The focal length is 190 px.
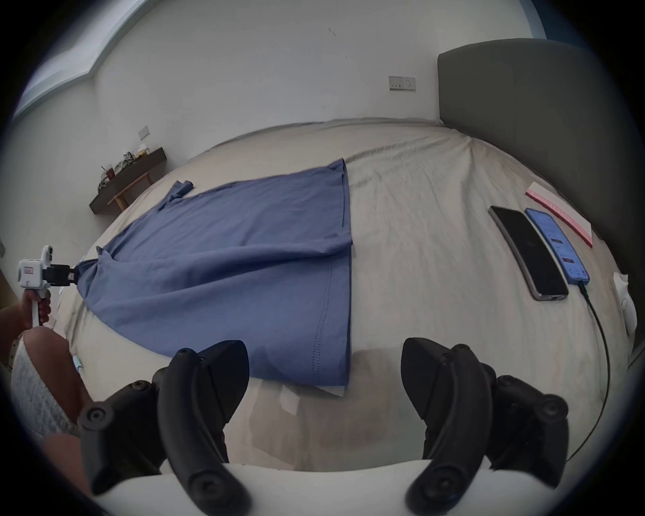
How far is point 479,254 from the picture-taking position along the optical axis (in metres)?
0.152

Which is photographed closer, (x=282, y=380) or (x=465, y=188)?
(x=282, y=380)

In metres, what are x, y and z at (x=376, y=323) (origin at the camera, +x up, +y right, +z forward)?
(-0.047, 0.039, 0.128)

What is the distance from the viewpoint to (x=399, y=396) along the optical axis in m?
0.090

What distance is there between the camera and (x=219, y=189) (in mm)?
375

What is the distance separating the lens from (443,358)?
0.070m

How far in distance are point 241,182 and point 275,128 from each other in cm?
102.6

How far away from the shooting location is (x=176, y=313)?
20.4 cm

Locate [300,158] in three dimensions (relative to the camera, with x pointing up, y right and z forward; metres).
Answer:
(0.252, -0.055, 0.438)

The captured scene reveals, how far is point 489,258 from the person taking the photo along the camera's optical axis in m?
0.146

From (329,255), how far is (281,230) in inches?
3.06

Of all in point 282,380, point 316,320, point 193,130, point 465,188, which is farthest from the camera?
point 193,130

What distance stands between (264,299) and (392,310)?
13.4cm

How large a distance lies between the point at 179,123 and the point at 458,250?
1906 mm

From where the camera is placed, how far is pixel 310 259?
7.45 inches

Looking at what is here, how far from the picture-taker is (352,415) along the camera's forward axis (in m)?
0.087

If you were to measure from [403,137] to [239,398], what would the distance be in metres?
0.709

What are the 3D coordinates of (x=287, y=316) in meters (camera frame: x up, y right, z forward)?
(-0.057, -0.034, 0.180)

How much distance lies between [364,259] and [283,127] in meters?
1.302

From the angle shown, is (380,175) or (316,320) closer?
(316,320)

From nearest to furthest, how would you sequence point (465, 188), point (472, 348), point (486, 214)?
point (472, 348) < point (486, 214) < point (465, 188)

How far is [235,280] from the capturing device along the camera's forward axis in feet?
0.724

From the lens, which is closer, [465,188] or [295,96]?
[465,188]
